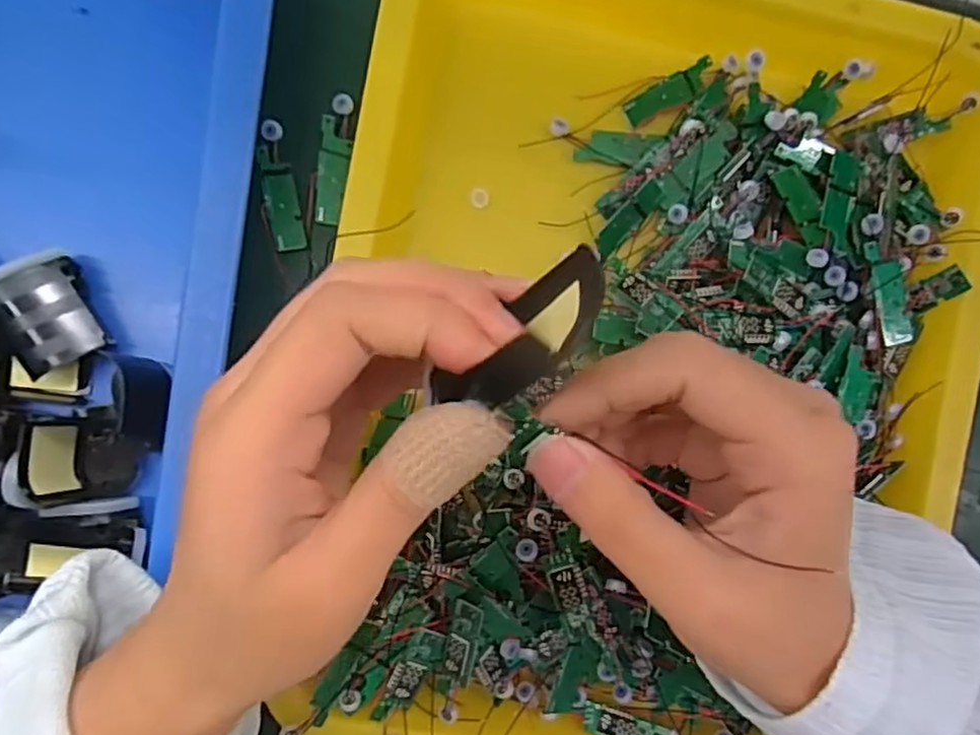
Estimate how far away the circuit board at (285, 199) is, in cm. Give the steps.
Opposite edges: (269, 146), (290, 254)
True size ≈ 4.5 cm
Apparent size = sqrt((290 - 269)^2 + (254 - 146)^2) = 110 px
Focal length ≈ 680 px
Distance from the camera = focal length * true size / apparent size = 680 * 4.5 / 110 = 27.8 cm
